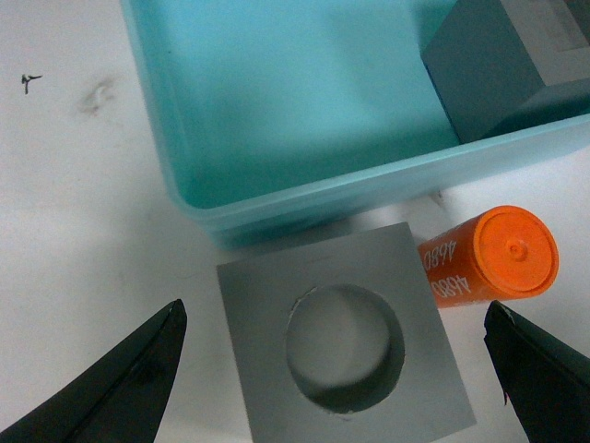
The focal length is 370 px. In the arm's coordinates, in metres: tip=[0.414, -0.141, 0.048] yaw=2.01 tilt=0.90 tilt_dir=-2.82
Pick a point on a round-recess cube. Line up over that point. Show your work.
Round-recess cube: at (342, 346)
Spot straight below the gripper: (296, 324)
Offset right in the image ≈ 0.019 m
Offset up in the image ≈ -0.008 m
Image right, in the arm's axes = (cos(yaw), sin(yaw)) = (cos(2.01), sin(2.01)) = (-0.425, 0.905)
Image up, in the arm's axes = (-sin(yaw), cos(yaw)) = (-0.905, -0.425)
Move = offset right × image right + offset up × image up = 0.019 × (-0.425, 0.905) + (-0.008) × (-0.905, -0.425) = (-0.001, 0.021) m
Goal = tip + move = (0.414, -0.141) + (-0.001, 0.021) = (0.413, -0.120) m
Distance to move = √((-0.001)² + 0.021²) = 0.021 m
Already lined up (within 0.02 m)? 0.021 ≥ 0.02, so no
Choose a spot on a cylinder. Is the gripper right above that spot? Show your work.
Cylinder: at (493, 257)
Spot straight below the gripper: (296, 324)
Offset right in the image ≈ 0.091 m
Offset up in the image ≈ 0.032 m
Image right, in the arm's axes = (cos(yaw), sin(yaw)) = (cos(2.01), sin(2.01)) = (-0.425, 0.905)
Image up, in the arm's axes = (-sin(yaw), cos(yaw)) = (-0.905, -0.425)
Move = offset right × image right + offset up × image up = 0.091 × (-0.425, 0.905) + 0.032 × (-0.905, -0.425) = (-0.068, 0.069) m
Goal = tip + move = (0.414, -0.141) + (-0.068, 0.069) = (0.346, -0.072) m
Distance to move = √((-0.068)² + 0.069²) = 0.097 m
Lined up (within 0.02 m)? 0.097 ≥ 0.02, so no
